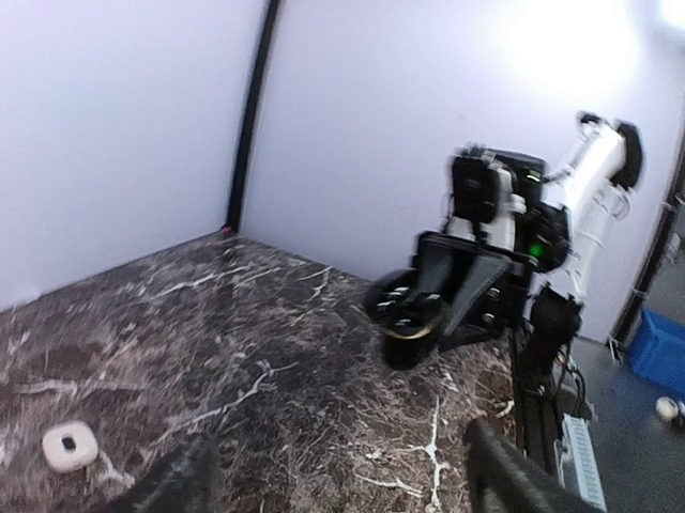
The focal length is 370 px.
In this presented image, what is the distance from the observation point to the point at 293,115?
0.87m

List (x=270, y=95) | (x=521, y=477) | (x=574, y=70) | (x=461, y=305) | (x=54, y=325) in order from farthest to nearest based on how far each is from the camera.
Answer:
(x=270, y=95), (x=574, y=70), (x=54, y=325), (x=461, y=305), (x=521, y=477)

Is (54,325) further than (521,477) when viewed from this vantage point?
Yes

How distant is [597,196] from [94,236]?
30.77 inches

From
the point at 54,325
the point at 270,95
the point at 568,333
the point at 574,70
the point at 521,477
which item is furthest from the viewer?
the point at 270,95

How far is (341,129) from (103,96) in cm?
53.5

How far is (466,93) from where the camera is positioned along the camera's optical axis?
69.2cm

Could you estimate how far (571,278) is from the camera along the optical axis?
18.63 inches

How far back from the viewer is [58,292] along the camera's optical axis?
42.8 cm

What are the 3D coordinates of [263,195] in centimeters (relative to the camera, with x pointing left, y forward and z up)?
(18.8, 97.0, 17.0)

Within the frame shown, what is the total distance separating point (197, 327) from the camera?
463mm

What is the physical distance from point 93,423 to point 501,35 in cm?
92.5

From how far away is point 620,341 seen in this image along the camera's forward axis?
0.66 m

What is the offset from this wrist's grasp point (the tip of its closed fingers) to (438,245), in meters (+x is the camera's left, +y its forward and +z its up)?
(-0.075, 0.173, 0.064)

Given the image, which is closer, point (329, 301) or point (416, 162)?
point (329, 301)

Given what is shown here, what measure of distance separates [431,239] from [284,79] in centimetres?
76.6

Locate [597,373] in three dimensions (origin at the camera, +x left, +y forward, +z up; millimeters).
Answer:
(-527, 577, -230)

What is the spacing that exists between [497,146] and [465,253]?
55.7cm

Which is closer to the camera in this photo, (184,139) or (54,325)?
(54,325)

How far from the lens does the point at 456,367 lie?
0.52 metres

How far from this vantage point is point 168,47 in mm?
528

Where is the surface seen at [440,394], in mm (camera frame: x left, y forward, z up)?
(-143, 455, -183)

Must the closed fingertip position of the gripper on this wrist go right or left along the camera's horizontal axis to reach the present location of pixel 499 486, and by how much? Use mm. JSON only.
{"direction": "right", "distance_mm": 42}

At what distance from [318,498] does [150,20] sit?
2.291 ft

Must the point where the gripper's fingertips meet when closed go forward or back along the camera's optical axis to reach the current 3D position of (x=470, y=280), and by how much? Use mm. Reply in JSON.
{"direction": "forward", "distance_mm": 146}

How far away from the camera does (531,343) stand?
1.823 feet

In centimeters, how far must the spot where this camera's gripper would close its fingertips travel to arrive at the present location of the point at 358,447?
29.2
